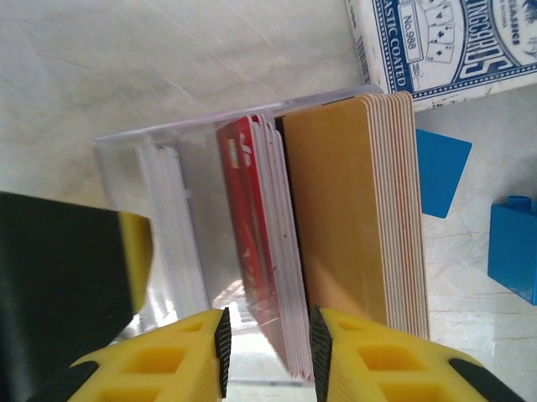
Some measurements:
Operator: Straight-line distance, gripper fingertips to the blue-and-white card pack at [442, 50]?
Robot: 5.0 inches
